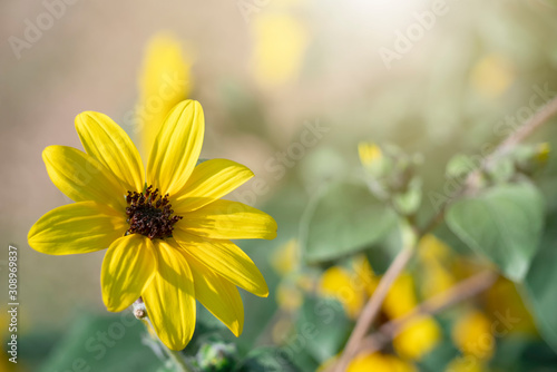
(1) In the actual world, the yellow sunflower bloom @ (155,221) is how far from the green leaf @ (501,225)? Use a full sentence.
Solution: The estimated distance from the green leaf @ (501,225) to the yellow sunflower bloom @ (155,221) is 12.2 cm.
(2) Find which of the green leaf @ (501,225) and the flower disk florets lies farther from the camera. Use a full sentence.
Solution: Of the green leaf @ (501,225) and the flower disk florets, the more remote from the camera is the green leaf.
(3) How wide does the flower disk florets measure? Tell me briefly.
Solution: In reality, the flower disk florets are 1.4 cm wide.
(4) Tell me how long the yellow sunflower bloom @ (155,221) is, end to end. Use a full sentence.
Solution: Physically, the yellow sunflower bloom @ (155,221) is about 6.5 cm in length.
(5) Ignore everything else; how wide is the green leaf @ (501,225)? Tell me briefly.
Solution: Measured across, the green leaf @ (501,225) comes to 3.1 cm.
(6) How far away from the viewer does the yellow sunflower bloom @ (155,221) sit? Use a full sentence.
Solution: The camera is separated from the yellow sunflower bloom @ (155,221) by 22.5 cm.
